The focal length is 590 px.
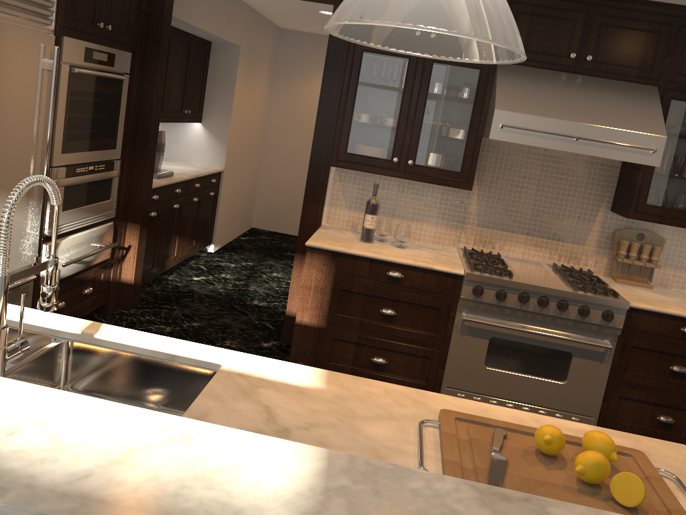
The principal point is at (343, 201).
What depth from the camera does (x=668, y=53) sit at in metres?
3.42

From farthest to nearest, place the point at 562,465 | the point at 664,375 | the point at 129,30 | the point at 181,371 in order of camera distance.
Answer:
1. the point at 129,30
2. the point at 664,375
3. the point at 181,371
4. the point at 562,465

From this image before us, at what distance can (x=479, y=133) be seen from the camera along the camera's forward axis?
3.60 meters

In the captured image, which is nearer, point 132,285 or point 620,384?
point 620,384

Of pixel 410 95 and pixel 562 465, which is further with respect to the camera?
pixel 410 95

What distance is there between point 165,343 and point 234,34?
4.47 m

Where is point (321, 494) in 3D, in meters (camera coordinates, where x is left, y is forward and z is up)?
(0.03, 0.93, -0.46)

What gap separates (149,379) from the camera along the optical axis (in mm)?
1784

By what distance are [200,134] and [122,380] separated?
182 inches

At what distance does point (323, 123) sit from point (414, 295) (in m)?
1.32

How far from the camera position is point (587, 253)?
3.91 meters

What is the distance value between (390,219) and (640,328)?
5.18 ft

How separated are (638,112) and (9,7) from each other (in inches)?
129

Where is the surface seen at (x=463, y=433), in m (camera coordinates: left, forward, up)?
(-0.31, 1.54, -0.60)

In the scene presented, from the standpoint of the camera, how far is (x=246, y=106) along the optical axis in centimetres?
656

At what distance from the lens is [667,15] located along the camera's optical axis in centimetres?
340

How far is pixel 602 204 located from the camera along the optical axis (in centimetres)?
386

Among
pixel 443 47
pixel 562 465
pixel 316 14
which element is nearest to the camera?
pixel 443 47

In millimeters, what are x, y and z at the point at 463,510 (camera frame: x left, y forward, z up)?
(-193, 950, -496)

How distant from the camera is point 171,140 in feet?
20.4

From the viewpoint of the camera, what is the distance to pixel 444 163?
12.0ft

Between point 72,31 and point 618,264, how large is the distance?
3.56 m
